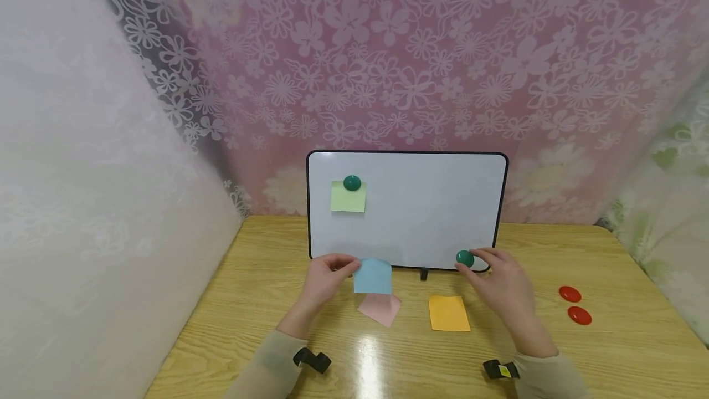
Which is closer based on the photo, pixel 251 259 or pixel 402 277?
pixel 402 277

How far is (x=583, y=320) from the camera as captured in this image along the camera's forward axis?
0.520 m

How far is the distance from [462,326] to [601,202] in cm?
48.7

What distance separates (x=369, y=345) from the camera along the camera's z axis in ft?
1.691

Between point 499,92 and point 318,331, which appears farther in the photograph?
point 318,331

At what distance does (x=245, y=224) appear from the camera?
80.0 cm

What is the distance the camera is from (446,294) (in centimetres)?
57.9

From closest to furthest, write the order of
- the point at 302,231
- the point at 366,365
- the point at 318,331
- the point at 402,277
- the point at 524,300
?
the point at 524,300
the point at 366,365
the point at 318,331
the point at 402,277
the point at 302,231

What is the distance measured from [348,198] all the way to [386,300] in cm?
25.9

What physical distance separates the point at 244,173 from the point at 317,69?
354mm

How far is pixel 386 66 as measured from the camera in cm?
47.1

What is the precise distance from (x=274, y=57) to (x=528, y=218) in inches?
28.68

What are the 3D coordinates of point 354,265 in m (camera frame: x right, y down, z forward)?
(0.014, 0.141, 0.512)

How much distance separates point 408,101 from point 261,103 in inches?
11.44

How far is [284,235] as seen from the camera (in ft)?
2.530

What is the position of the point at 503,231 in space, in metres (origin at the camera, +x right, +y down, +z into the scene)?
(0.408, 0.093, 0.695)

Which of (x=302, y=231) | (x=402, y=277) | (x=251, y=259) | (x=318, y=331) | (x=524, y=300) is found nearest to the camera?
(x=524, y=300)

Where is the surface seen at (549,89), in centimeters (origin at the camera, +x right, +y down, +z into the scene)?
(36.2, -21.9, 47.6)

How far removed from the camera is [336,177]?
0.581 m

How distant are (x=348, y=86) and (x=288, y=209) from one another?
1.410 feet

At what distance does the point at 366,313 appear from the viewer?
0.561 m

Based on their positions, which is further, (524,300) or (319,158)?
(319,158)

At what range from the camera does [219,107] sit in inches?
22.33
